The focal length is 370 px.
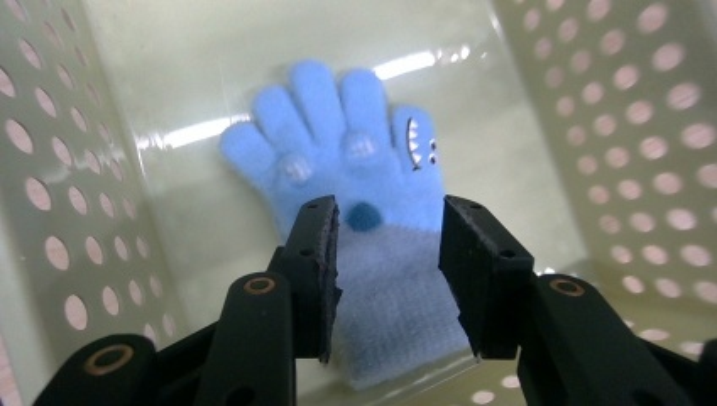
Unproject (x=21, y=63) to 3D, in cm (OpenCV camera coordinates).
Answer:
(-9.5, -3.9, 10.3)

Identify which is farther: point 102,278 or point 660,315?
point 660,315

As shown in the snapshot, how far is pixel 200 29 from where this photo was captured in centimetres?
17.0

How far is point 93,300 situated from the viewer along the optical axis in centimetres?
9.9

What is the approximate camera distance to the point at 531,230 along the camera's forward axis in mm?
190

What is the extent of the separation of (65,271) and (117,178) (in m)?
0.057

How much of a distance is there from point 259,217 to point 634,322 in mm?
177

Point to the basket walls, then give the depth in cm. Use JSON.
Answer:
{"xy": [51, 170], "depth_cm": 10.0}

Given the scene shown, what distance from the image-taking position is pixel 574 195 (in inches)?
7.37

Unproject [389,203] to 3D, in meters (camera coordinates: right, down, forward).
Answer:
(0.013, 0.000, 0.154)

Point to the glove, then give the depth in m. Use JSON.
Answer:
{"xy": [355, 159], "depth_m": 0.156}

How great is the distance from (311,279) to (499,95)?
16.4 centimetres

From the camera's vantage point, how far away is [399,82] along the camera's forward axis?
18.6 cm

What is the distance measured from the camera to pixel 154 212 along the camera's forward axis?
0.523 feet

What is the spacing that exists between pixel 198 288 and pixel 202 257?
1.3 cm

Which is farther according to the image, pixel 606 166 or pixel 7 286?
pixel 606 166

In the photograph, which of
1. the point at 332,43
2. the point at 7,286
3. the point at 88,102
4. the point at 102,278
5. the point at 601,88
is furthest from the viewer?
the point at 332,43

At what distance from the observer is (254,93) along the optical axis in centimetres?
17.2

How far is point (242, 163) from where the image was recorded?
15.3 cm
